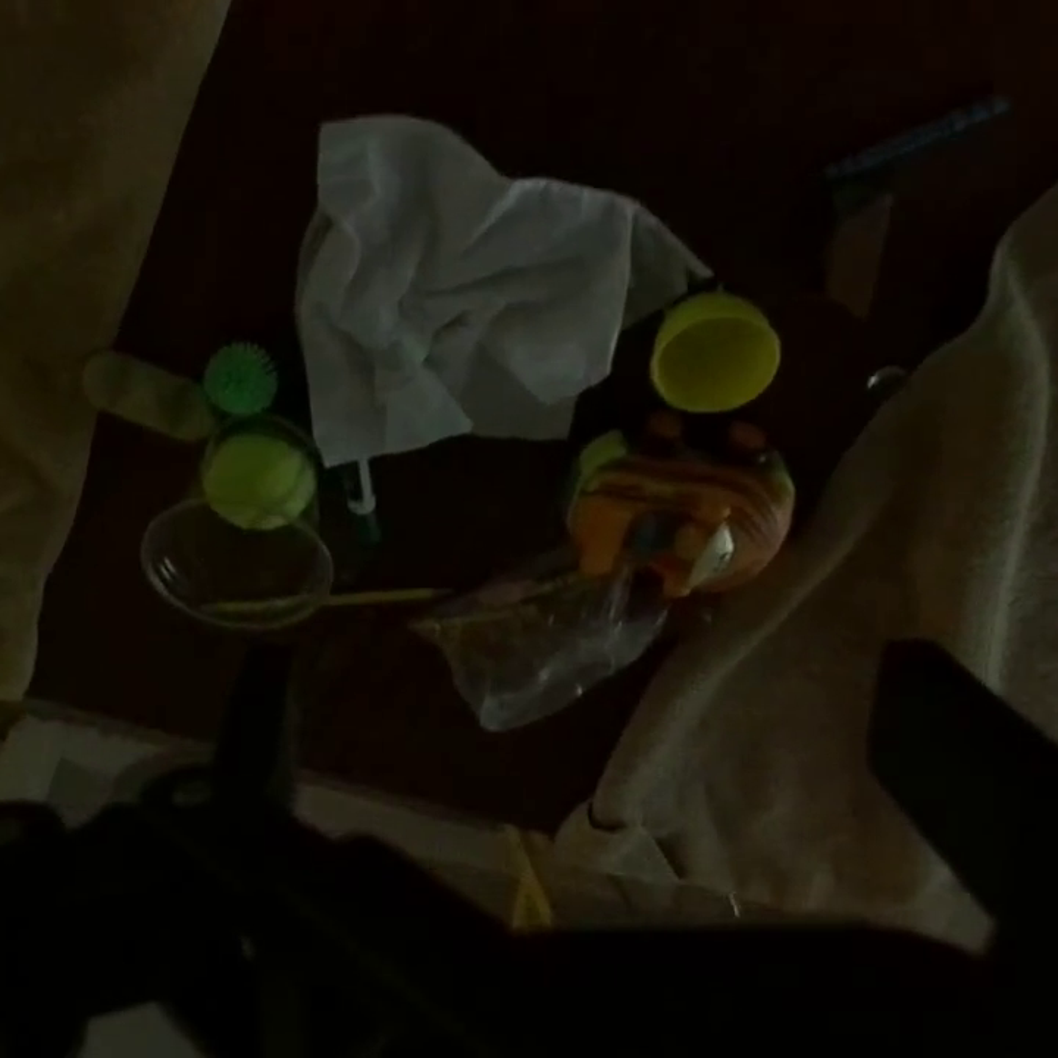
Give your best guess for how wide the spiky green ball at (243, 378) is. -> ~0.039 m
If you stretched a string from the yellow cup at (716, 353) straight to the orange toy at (684, 506), how long would it be? -> ~0.082 m
Please report the distance between the lens and the spiky green ball at (243, 378). -> ~0.550 m
